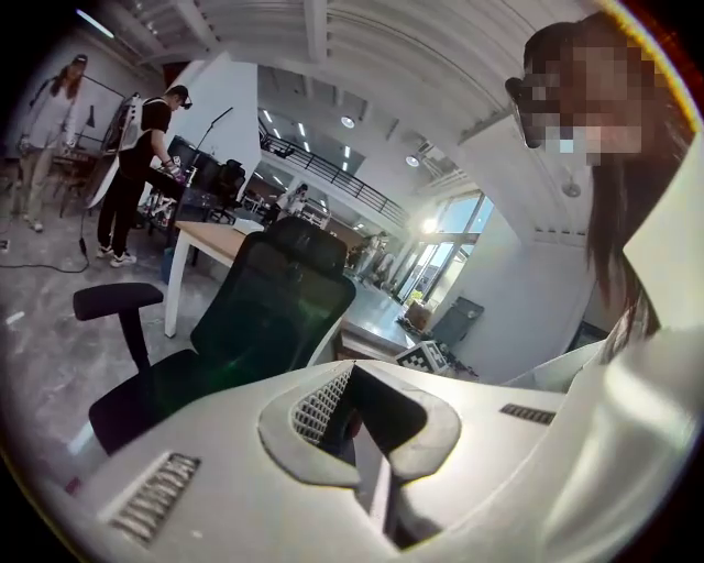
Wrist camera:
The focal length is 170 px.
The distance separating the chair located at (268, 304) and the white desk located at (208, 236) is roughly fifty-one centimetres.
Comparing the chair located at (268, 304) with the spot at pixel (464, 357), the object at greater depth is the spot at pixel (464, 357).
The camera is separated from the white desk located at (208, 236) by sixty-six centimetres.
The camera sees the spot at pixel (421, 145) at a depth of four hundred forty-seven centimetres.
Measured from the camera, the spot at pixel (409, 279) is five hundred sixty-six centimetres away.
